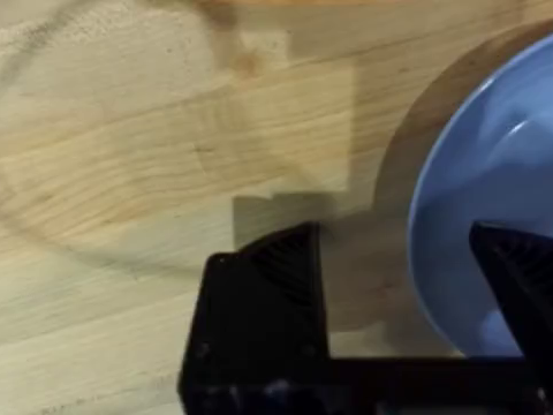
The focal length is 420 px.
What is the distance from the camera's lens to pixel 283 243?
0.570 feet

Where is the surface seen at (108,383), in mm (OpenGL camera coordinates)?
(-94, -98, -239)

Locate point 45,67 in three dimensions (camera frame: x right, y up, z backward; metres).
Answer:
(-0.099, 0.060, -0.187)

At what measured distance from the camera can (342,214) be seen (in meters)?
0.210

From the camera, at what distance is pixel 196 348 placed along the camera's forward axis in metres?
0.126

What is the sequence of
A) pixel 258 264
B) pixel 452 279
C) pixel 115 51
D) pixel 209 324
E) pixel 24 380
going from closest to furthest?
pixel 209 324
pixel 258 264
pixel 115 51
pixel 452 279
pixel 24 380

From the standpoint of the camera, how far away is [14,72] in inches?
7.38

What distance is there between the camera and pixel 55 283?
21.9cm

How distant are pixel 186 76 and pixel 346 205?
9.6 cm

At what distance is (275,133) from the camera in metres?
0.197

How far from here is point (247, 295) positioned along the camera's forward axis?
0.474ft

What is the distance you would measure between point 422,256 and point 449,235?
21 mm

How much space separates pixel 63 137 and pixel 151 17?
2.63 inches

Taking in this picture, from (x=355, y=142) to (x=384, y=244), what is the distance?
0.186 feet

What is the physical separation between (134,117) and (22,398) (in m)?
0.173

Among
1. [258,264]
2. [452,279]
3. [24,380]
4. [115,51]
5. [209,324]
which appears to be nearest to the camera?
[209,324]

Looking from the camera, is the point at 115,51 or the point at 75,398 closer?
the point at 115,51

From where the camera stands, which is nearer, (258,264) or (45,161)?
(258,264)

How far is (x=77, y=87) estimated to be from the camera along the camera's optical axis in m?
0.190

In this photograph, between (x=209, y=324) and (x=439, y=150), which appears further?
(x=439, y=150)

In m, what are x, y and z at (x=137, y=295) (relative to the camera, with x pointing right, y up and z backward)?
(-0.072, -0.046, -0.222)

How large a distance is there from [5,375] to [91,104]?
0.519 ft

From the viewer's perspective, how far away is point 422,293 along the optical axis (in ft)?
0.661
